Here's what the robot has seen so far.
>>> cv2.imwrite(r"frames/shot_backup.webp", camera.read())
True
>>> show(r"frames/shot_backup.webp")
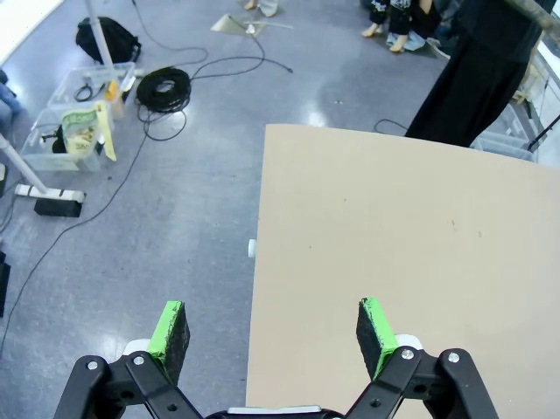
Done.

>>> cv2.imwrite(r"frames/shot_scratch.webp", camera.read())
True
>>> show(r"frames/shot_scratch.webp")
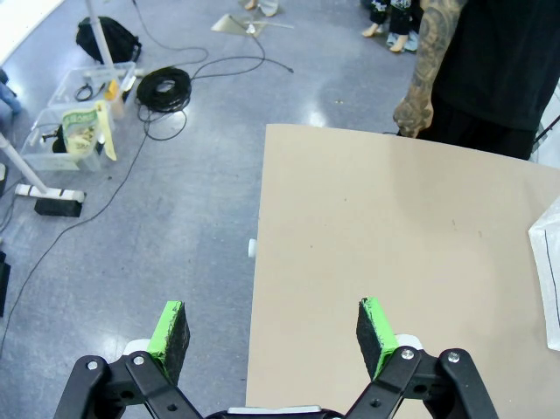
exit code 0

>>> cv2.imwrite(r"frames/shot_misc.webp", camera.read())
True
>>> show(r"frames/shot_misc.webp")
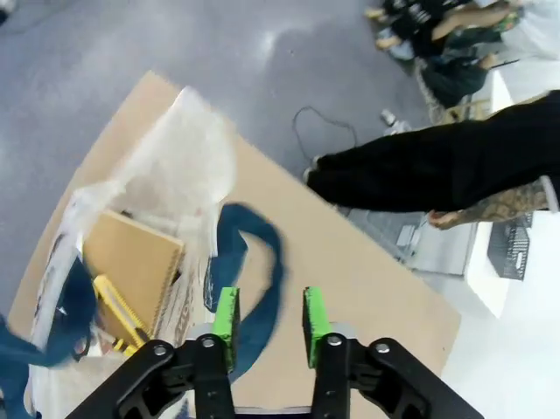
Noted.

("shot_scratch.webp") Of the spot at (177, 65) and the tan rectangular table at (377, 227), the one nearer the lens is the tan rectangular table at (377, 227).
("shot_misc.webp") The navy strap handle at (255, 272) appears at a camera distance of 555 mm.
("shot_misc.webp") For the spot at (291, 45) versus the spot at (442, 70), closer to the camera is the spot at (291, 45).
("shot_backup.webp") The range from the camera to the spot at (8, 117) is 1670 mm.
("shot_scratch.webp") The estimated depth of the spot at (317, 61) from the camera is 1931 mm.
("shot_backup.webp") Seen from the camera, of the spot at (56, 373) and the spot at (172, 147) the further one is the spot at (172, 147).
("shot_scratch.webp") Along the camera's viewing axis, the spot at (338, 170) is 502 mm out.
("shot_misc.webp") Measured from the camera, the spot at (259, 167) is 566 mm away.
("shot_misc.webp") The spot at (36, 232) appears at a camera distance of 972 mm.
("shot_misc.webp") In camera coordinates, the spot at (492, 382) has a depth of 1089 mm.
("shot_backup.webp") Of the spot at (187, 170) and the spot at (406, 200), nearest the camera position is the spot at (406, 200).
